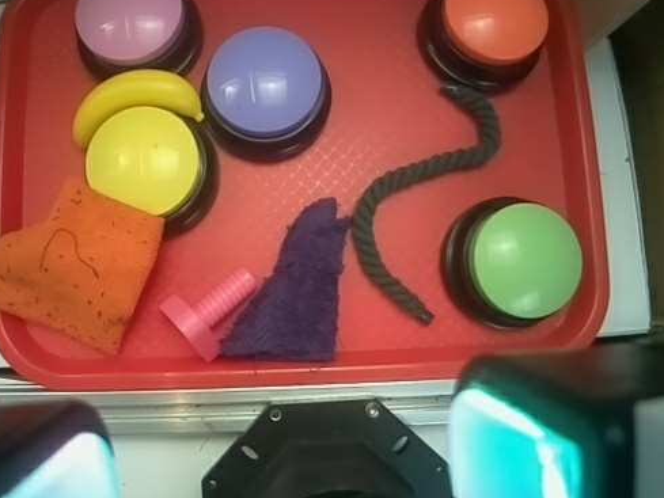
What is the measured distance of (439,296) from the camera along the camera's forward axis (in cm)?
30.6

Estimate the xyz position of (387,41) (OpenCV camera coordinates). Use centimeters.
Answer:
(4.0, -14.8, 32.5)

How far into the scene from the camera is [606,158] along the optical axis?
334 millimetres

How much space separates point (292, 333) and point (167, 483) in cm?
13.2

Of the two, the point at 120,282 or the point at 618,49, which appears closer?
the point at 120,282

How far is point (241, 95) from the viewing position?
10.88 inches

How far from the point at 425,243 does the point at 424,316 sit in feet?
0.161

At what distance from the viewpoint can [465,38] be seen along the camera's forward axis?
29.5 cm

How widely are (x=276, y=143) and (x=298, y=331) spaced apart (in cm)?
12.3

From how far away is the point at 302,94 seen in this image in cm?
28.1

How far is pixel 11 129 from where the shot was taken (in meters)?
0.291

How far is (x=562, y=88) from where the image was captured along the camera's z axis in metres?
0.325

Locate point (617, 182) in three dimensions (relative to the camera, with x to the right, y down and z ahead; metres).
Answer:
(0.206, -0.048, 0.332)

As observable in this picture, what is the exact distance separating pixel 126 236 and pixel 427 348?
0.206 metres

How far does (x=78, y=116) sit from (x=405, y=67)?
227mm

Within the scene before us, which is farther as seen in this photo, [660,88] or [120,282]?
[660,88]

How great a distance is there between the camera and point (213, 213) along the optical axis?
0.981ft

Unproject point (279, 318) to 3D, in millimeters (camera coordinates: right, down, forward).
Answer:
(-34, 44, 286)

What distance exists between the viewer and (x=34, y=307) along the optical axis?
10.53 inches

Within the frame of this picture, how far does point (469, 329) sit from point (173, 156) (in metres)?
0.222
